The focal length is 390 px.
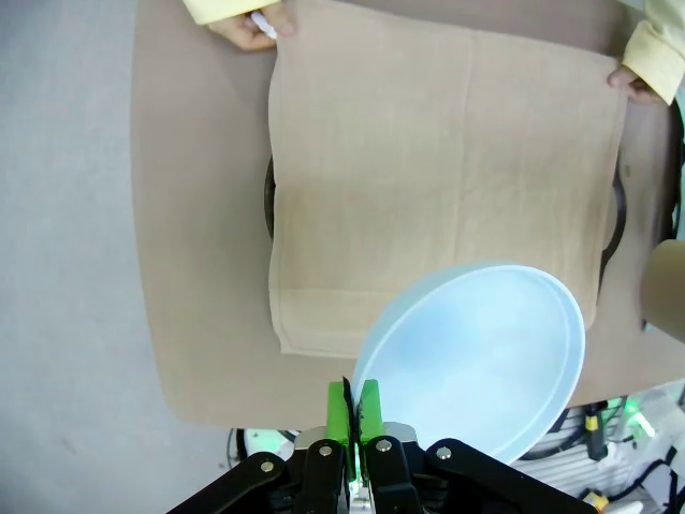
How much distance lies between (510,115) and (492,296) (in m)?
0.31

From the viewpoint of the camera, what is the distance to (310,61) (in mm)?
348

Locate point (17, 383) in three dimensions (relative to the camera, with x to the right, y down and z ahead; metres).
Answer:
(-1.659, 0.638, 1.409)

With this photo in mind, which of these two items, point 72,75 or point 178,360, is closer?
point 178,360

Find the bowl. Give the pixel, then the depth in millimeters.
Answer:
(482, 365), 162 millimeters

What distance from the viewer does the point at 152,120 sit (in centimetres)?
37.1

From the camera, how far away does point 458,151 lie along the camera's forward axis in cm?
38.7

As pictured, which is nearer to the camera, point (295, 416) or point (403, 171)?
point (403, 171)

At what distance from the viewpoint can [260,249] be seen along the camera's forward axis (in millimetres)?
413

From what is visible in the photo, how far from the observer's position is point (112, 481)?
5.247ft

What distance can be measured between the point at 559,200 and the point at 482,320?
33.2 cm

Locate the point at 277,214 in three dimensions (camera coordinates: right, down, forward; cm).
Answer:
(-6.5, -4.3, 38.3)

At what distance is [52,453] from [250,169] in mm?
2272

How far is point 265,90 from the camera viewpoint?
0.37 m

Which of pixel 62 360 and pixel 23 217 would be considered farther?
pixel 62 360

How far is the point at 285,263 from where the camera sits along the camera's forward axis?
0.40 metres

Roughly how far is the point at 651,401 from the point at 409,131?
2.820 ft

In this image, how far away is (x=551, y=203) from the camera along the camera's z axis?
406 millimetres
